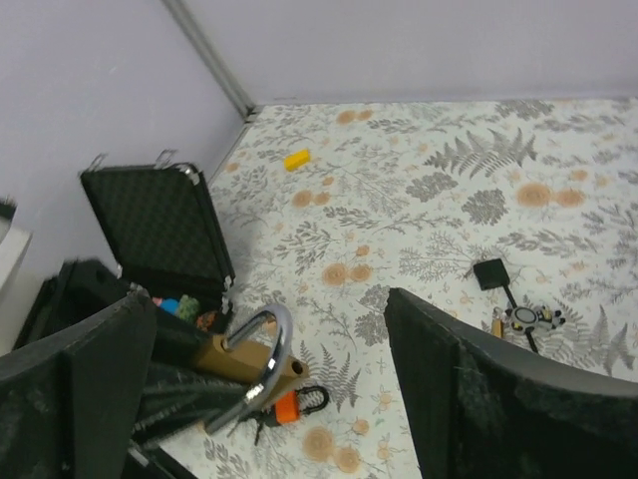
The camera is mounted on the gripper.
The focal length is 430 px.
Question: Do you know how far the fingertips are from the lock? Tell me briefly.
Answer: Around 116 mm to the lock.

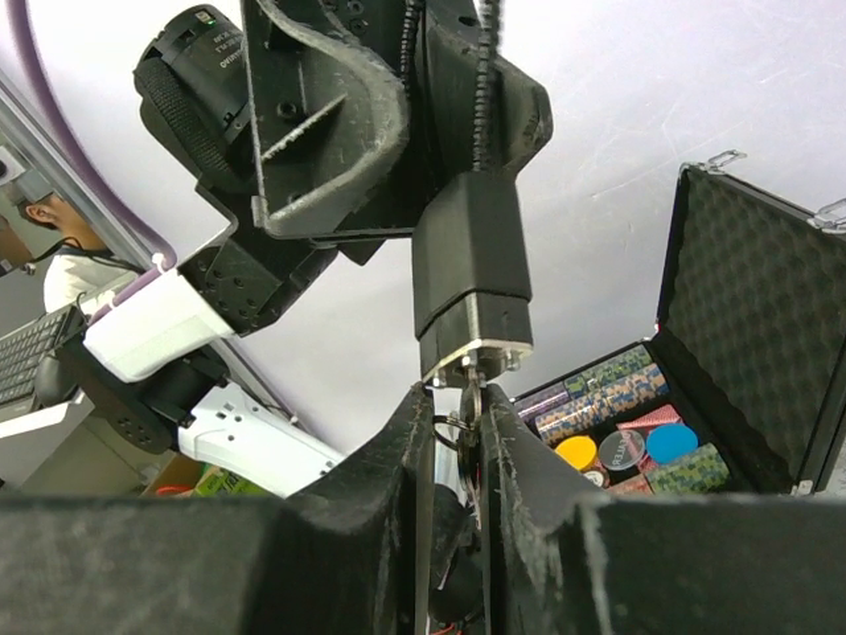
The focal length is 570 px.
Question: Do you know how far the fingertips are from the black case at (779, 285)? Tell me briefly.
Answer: Around 419 mm to the black case.

